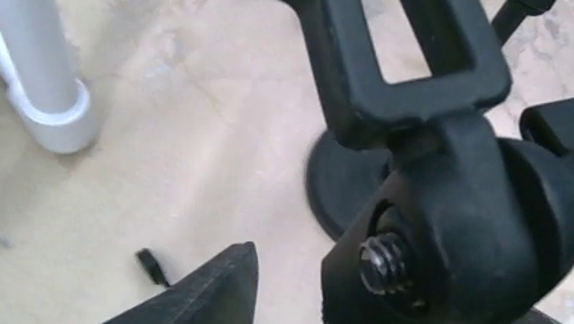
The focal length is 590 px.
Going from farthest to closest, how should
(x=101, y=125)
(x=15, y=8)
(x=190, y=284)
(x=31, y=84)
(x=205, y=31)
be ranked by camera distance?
1. (x=205, y=31)
2. (x=101, y=125)
3. (x=31, y=84)
4. (x=15, y=8)
5. (x=190, y=284)

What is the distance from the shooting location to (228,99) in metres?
0.411

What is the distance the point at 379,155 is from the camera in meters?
0.391

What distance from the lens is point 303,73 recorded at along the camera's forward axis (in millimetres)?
430

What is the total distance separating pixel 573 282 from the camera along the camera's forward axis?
1.290ft

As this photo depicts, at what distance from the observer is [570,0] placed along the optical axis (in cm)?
51.0

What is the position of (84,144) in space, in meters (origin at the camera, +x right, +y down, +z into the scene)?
(-0.117, -0.010, 0.368)

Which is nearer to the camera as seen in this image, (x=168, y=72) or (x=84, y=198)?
(x=84, y=198)

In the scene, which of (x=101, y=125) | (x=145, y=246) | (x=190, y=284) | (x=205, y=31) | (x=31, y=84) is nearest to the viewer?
(x=190, y=284)

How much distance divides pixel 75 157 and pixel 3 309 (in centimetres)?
9.4

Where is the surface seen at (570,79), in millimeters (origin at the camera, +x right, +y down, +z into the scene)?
(242, -71, 470)

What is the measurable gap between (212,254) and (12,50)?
0.154 m

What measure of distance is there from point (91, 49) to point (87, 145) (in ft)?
0.233

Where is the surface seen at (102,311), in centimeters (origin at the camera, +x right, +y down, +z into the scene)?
(-10.0, 8.3, 34.4)

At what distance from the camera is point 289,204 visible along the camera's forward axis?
15.22 inches

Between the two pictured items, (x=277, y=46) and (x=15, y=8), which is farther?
(x=277, y=46)

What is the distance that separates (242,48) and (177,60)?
0.152ft

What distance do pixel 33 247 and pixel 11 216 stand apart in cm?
2.3

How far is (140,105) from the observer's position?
400mm

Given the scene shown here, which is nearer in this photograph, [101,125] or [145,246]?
[145,246]

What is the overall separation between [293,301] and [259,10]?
0.716ft

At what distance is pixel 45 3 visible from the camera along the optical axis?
0.263m

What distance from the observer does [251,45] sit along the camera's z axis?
1.419 feet
